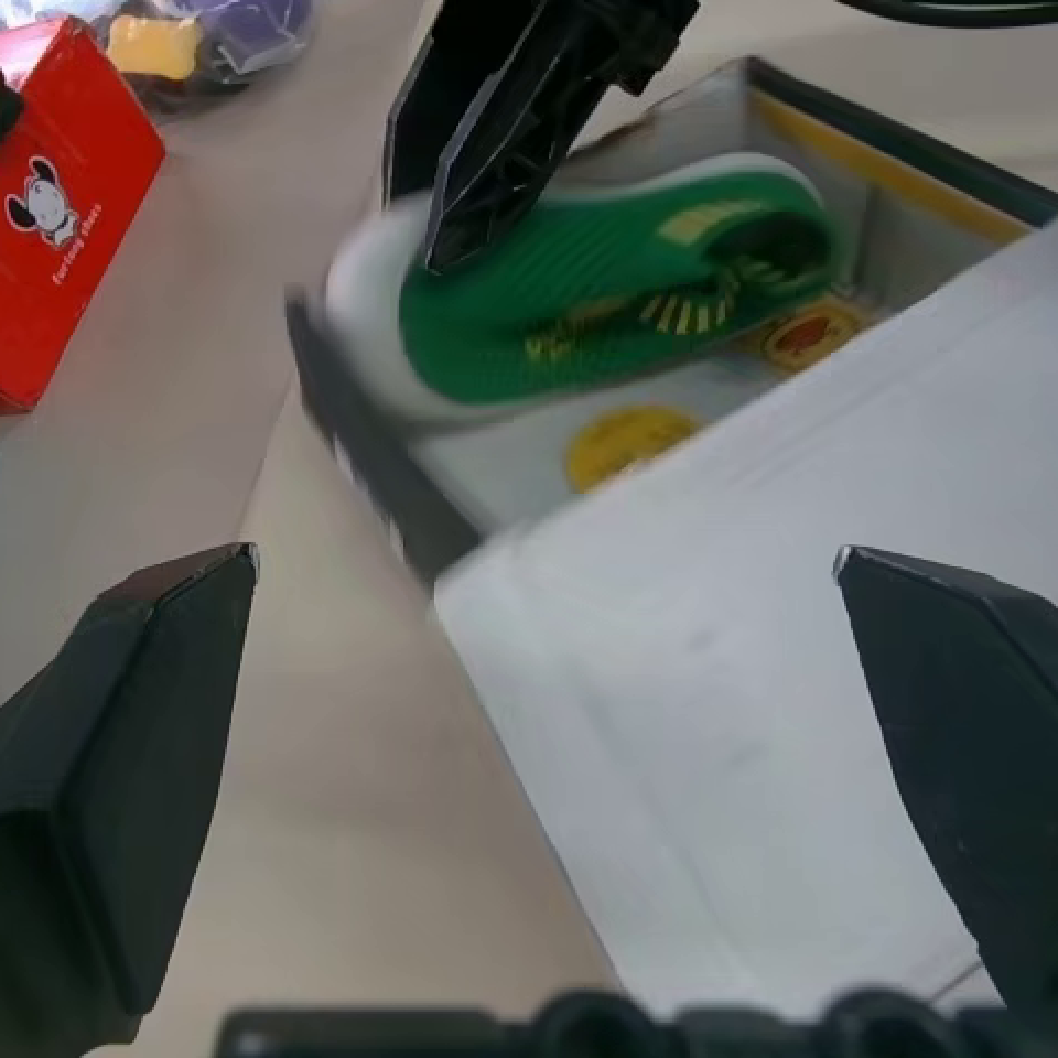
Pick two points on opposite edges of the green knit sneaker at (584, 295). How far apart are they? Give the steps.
True size ≈ 5.3 cm
Edges: (569, 191), (597, 381)
Apparent size = √((597 − 569)² + (381 − 191)²) = 192 px
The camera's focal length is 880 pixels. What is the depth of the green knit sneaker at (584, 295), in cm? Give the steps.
Distance from the camera = focal length × true size / apparent size = 880 × 5.3 / 192 = 24.3 cm
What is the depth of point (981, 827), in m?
0.076
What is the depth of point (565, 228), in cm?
21.9
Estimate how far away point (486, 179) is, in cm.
20.2
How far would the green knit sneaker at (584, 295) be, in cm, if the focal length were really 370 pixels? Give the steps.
Distance from the camera = focal length × true size / apparent size = 370 × 5.3 / 192 = 10.2 cm
